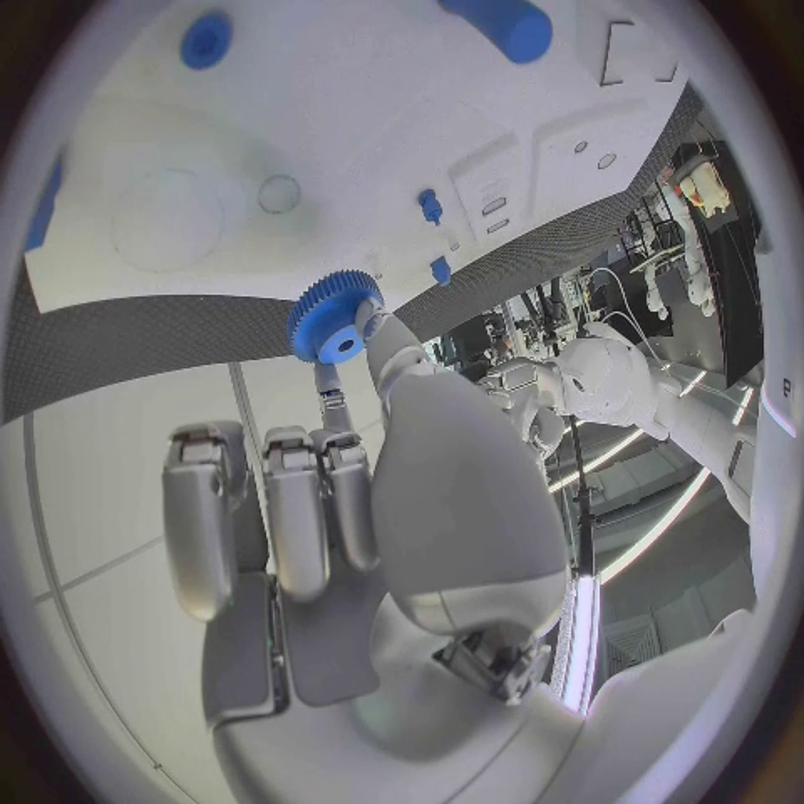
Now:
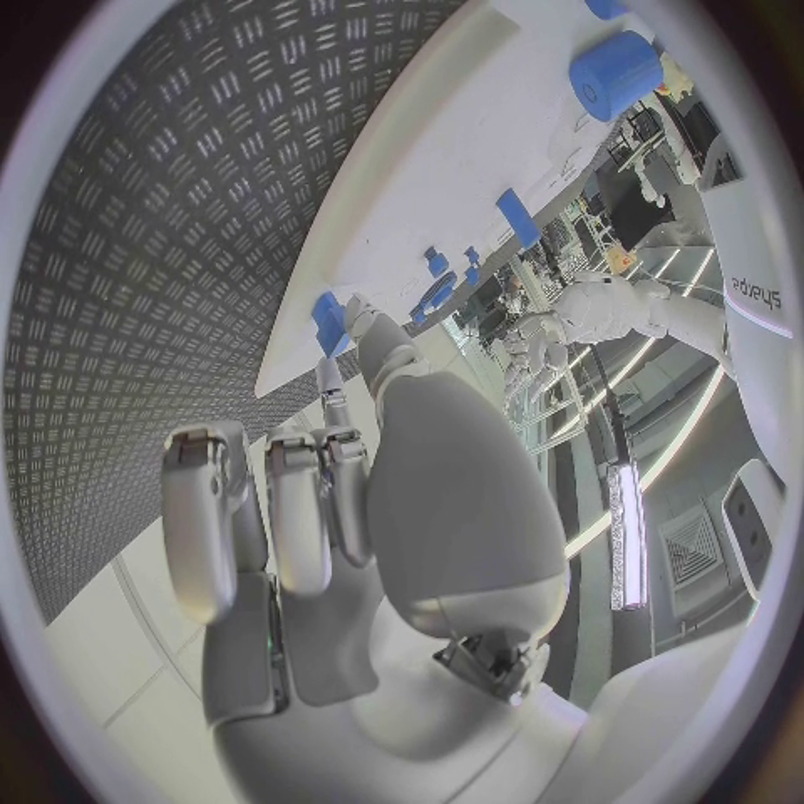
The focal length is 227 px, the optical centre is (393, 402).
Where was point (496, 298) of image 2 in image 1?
[483, 352]
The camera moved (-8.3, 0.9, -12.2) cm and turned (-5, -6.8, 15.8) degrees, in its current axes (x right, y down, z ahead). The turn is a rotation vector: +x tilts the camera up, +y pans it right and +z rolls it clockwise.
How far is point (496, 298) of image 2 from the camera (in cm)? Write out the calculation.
In image 1: (483, 352)
Lens distortion: too large to triangulate
Depth by eye ≈ 182.5 cm
